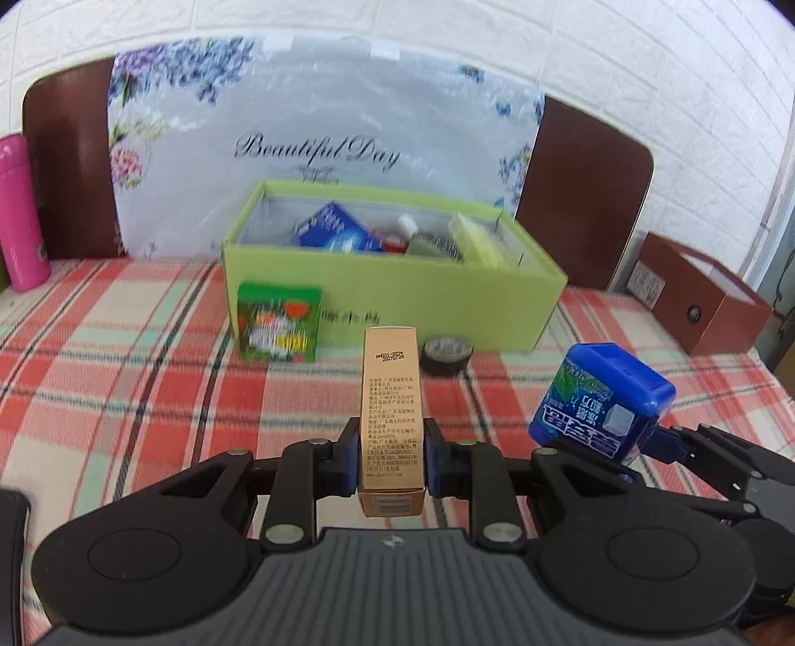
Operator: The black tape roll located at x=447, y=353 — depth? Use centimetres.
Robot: About 29.7 cm from the camera.
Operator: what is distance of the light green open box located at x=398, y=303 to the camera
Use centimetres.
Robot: It's roughly 28.5 cm from the lens.
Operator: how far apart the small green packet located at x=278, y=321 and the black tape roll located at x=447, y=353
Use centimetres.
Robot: I get 13.5 cm.
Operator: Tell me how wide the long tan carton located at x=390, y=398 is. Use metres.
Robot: Just about 0.022 m.
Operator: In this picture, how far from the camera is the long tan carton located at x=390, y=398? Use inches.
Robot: Roughly 5.3 in.
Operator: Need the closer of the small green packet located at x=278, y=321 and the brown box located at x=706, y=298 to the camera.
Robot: The small green packet.
